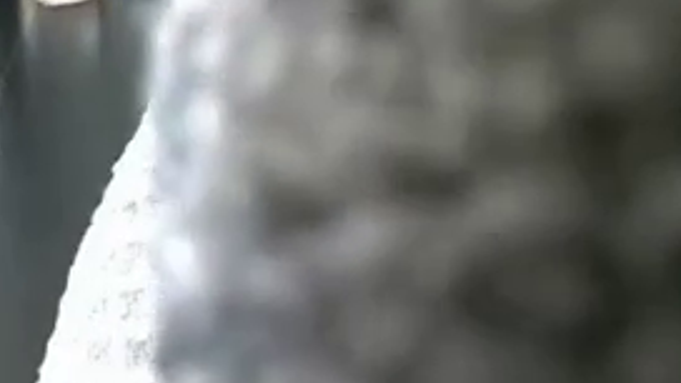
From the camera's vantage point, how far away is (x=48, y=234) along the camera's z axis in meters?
0.363

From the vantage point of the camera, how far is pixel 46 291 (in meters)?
0.337

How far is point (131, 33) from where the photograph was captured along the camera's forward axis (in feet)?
1.647

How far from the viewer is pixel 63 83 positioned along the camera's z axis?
0.454 metres

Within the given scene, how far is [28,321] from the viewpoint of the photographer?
32.4cm

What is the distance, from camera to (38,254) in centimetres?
35.3
